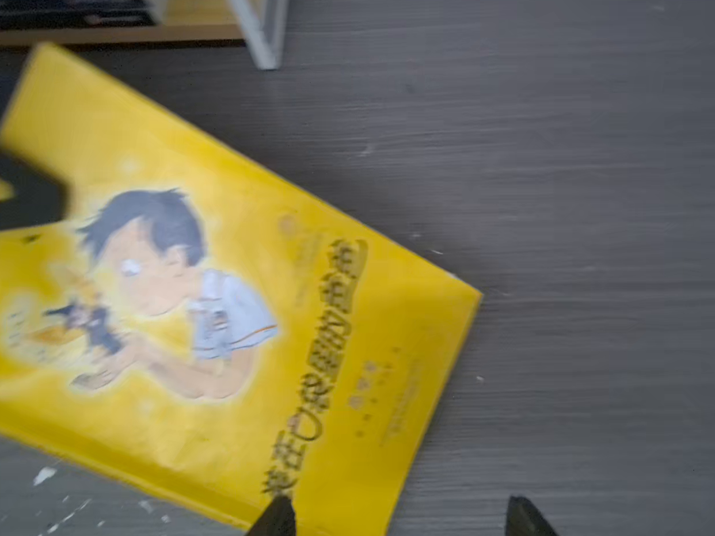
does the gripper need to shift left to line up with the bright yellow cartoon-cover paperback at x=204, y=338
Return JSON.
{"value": true}

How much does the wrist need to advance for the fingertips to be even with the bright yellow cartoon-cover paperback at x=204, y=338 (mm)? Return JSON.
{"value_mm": 93}

